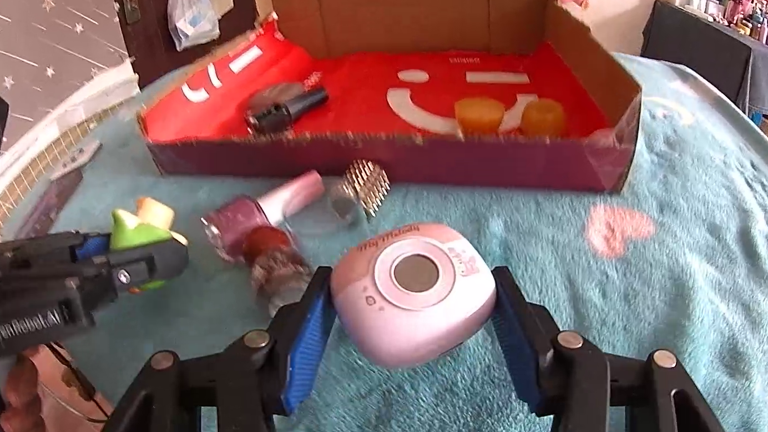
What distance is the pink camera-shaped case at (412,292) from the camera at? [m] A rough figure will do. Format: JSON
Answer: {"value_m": 0.09}
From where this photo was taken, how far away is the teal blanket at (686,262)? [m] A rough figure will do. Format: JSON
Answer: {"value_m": 0.14}
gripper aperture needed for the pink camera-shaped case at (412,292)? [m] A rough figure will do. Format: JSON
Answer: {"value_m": 0.05}
